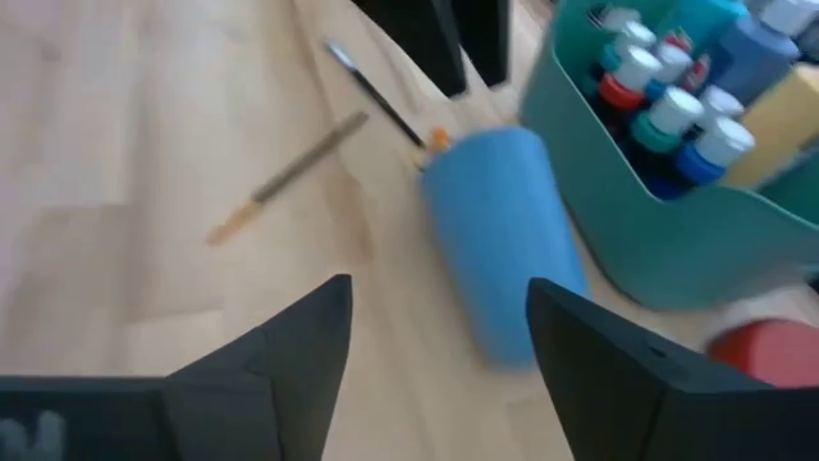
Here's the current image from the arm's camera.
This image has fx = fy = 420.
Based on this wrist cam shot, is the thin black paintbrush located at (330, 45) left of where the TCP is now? yes
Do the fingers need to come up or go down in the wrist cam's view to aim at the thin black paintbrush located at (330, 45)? up
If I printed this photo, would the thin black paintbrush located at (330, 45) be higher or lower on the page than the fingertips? higher
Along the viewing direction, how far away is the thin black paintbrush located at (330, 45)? approx. 39.6 centimetres
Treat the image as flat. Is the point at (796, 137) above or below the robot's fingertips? above
